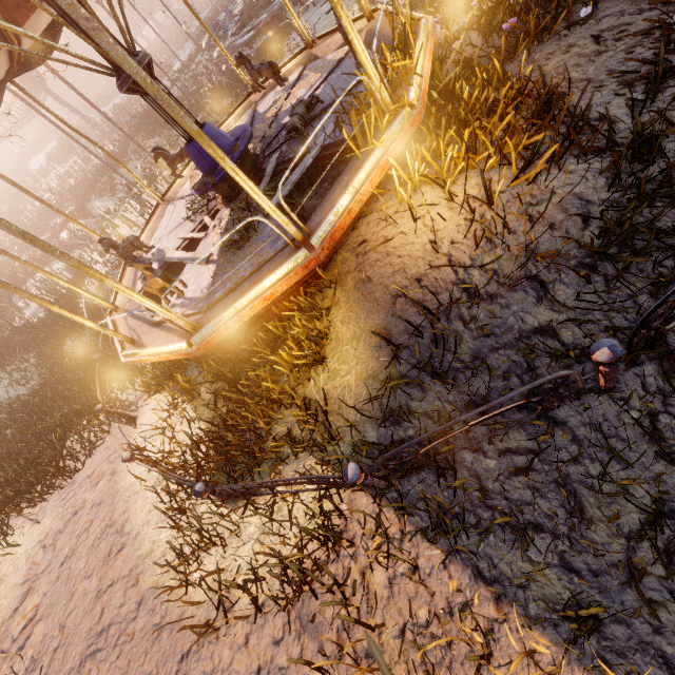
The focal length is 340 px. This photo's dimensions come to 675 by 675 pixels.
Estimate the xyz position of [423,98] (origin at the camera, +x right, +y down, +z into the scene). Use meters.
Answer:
(1.03, -2.86, 4.04)

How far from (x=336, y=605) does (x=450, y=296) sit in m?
2.86

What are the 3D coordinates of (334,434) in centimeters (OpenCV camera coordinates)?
(-3, 105, 369)

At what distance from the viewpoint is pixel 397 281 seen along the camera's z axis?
142 inches

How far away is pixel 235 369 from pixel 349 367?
6.66 feet

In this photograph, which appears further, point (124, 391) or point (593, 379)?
point (124, 391)

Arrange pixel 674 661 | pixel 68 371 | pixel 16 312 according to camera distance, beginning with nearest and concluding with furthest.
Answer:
1. pixel 674 661
2. pixel 68 371
3. pixel 16 312

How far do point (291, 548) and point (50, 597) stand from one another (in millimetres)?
3781

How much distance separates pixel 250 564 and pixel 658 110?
18.3 ft

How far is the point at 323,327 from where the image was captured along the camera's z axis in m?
4.41

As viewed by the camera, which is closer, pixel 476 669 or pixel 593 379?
pixel 476 669

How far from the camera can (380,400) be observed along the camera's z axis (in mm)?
3553

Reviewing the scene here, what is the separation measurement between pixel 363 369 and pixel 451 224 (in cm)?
178

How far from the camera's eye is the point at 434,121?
4875 millimetres

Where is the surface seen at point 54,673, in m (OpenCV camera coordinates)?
(-3.14, 3.72, 3.74)

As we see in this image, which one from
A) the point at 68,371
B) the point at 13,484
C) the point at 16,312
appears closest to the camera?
the point at 13,484

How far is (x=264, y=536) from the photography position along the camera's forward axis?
3711 millimetres

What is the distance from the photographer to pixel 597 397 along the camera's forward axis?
2.59m

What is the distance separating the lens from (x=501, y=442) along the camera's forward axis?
2.80 metres

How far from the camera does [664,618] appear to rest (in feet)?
6.86

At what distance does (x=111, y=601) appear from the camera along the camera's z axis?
389cm

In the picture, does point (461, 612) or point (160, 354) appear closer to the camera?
point (461, 612)

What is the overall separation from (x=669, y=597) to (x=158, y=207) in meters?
11.1
